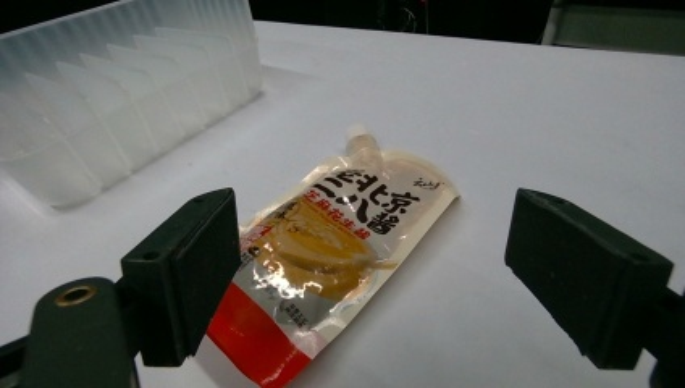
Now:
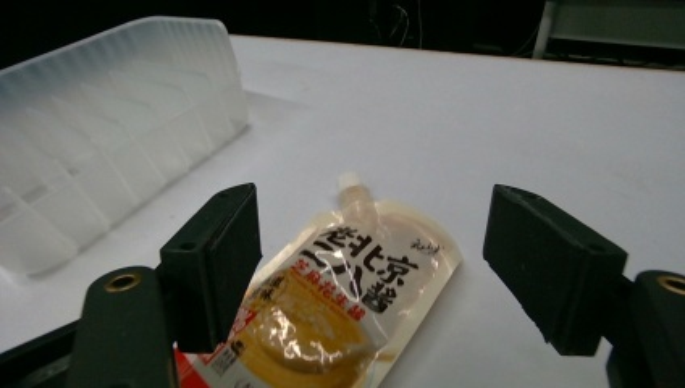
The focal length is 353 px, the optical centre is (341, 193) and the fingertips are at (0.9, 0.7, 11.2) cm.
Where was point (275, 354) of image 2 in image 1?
[289, 257]
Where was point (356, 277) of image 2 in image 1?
[362, 207]
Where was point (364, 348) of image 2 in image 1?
[368, 258]
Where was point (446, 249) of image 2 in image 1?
[446, 185]
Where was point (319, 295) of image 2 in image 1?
[328, 218]
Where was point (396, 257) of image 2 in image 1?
[399, 193]
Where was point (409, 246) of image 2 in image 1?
[411, 184]
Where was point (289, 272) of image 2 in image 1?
[302, 199]
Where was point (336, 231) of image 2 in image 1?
[345, 172]
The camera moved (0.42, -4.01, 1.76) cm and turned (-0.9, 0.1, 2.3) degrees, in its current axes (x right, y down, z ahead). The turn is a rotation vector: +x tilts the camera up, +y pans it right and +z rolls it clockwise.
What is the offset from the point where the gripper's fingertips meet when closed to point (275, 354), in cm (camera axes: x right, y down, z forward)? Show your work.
Match in image 1: (289, 257)
Lens distortion: small
With the camera's turn undone = (289, 257) rotated by (0.9, -0.1, -2.3) degrees = (291, 253)
Shift in y = 253 − 354 = -101 px
Pixels from centre = 253 − 193 = 60 px
Depth = (focal length × move down − pixels from centre × move ahead) / shift = (353 × (-4.01) − 60 × 1.76) / (-101) = (-1415.53 − 105.6) / (-101) = -1521.13 / (-101) = 15.1 cm
Right of the camera = (x − centre x) × depth / focal length = (275 − 341) × 15.1 / 353 = -2.8 cm
Down from the camera = (y − centre y) × depth / focal length = (354 − 193) × 15.1 / 353 = 6.9 cm
Offset = (right, down, depth) − fingertips = (-2.8, 6.9, 15.1) − (0.9, 0.7, 11.2) = (-3.7, 6.2, 3.9) cm
Would the fingertips close on that exact spot? no
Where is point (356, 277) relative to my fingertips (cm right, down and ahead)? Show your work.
Match in image 1: (362, 207)
Lens distortion: small
With the camera's turn undone = (362, 207) rotated by (0.9, -0.1, -2.3) degrees = (362, 201)
Shift in y = 201 − 277 = -76 px
Pixels from centre = 201 − 193 = 8 px
Depth = (focal length × move down − pixels from centre × move ahead) / shift = (353 × (-4.01) − 8 × 1.76) / (-76) = (-1415.53 − 14.08) / (-76) = -1429.61 / (-76) = 18.8 cm
Right of the camera = (x − centre x) × depth / focal length = (356 − 341) × 18.8 / 353 = 0.8 cm
Down from the camera = (y − centre y) × depth / focal length = (277 − 193) × 18.8 / 353 = 4.5 cm
Offset = (right, down, depth) − fingertips = (0.8, 4.5, 18.8) − (0.9, 0.7, 11.2) = (-0.1, 3.8, 7.6) cm
Would the fingertips close on that exact spot? no
